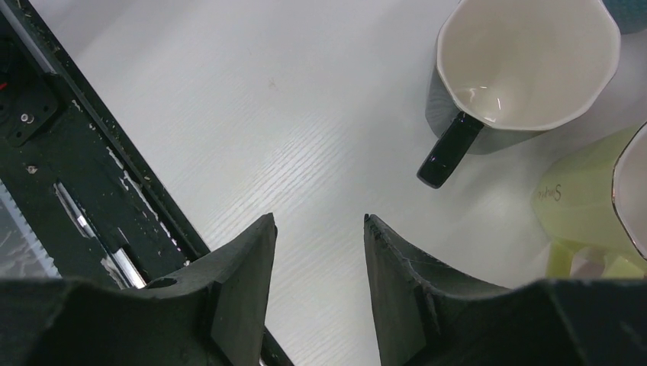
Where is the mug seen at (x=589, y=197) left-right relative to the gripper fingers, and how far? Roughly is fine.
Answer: right by 5in
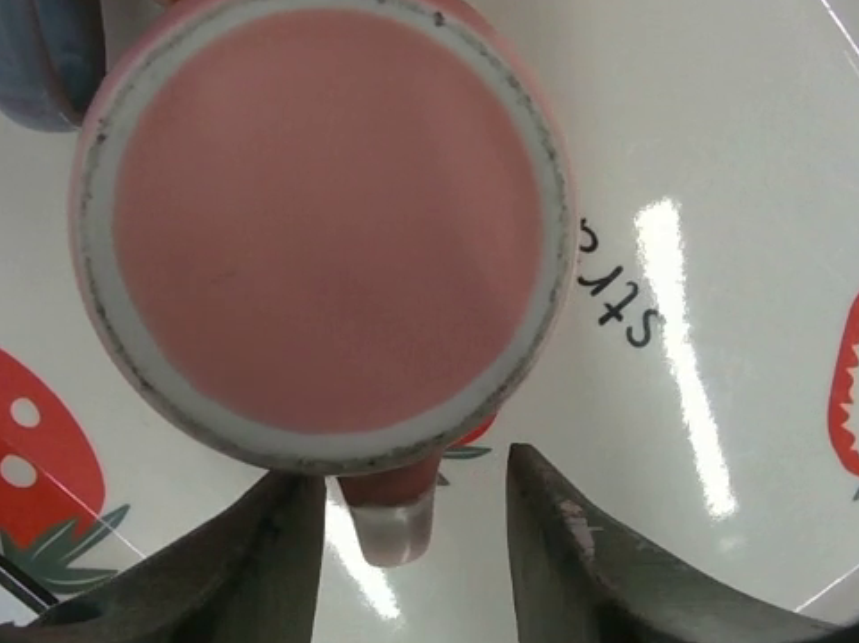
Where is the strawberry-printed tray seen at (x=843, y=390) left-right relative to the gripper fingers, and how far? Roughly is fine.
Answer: right by 5in
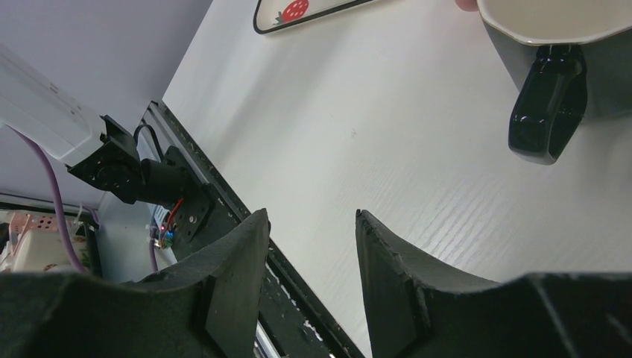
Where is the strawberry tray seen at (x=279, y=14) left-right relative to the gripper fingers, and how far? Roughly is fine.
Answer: left by 2in
